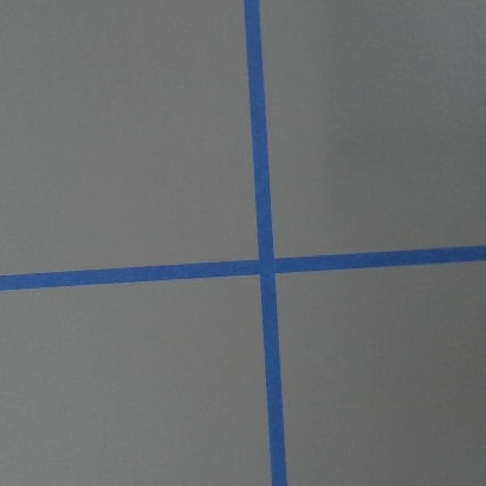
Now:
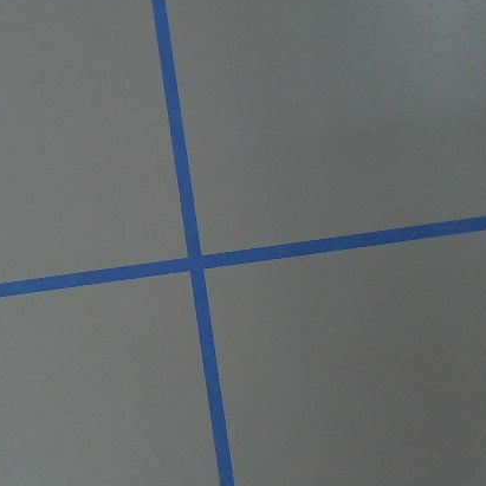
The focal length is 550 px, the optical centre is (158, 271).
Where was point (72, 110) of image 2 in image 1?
[142, 84]
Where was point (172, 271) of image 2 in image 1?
[239, 273]
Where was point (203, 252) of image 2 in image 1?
[276, 255]
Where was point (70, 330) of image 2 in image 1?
[124, 329]
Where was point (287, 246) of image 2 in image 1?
[369, 255]
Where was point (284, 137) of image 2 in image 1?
[377, 133]
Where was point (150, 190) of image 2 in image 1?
[223, 182]
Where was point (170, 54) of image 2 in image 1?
[257, 28]
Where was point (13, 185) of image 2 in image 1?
[71, 164]
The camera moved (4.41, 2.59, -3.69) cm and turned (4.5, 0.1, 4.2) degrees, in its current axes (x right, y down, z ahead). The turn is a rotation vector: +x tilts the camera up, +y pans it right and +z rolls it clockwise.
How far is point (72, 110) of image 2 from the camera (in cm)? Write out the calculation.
Match in image 1: (142, 84)
Lens distortion: small
Corrected for the turn = (142, 84) rotated by (-4.5, -0.1, -4.2) degrees = (130, 133)
Parallax in x = 130 - 72 = 58 px
Pixels from centre = 130 - 158 = -28 px
Depth = (focal length * move right - pixels from centre * move ahead) / parallax = (550 * 4.41 - (-28) * (-3.69)) / 58 = (2425.5 - 103.32) / 58 = 2322.18 / 58 = 40.0 cm
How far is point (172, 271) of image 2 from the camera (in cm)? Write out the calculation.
Match in image 1: (239, 273)
Lens distortion: small
Corrected for the turn = (239, 273) rotated by (-4.5, -0.1, -4.2) degrees = (240, 310)
Parallax in x = 240 - 172 = 68 px
Pixels from centre = 240 - 158 = 82 px
Depth = (focal length * move right - pixels from centre * move ahead) / parallax = (550 * 4.41 - 82 * (-3.69)) / 68 = (2425.5 - (-302.58)) / 68 = 2728.08 / 68 = 40.1 cm
